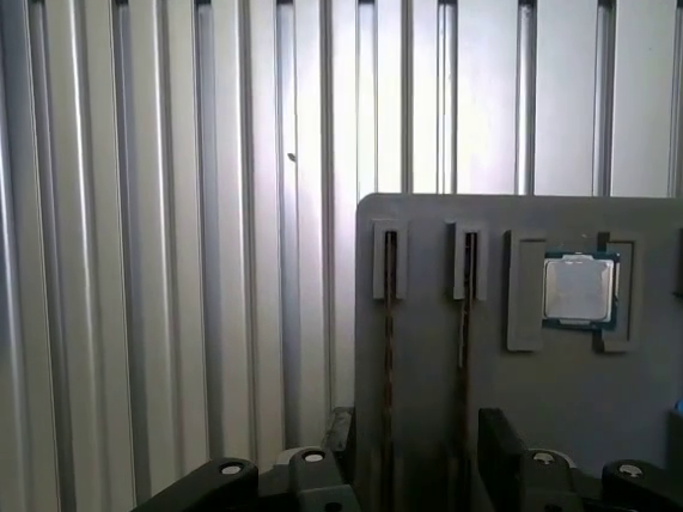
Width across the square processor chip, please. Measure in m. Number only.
0.033
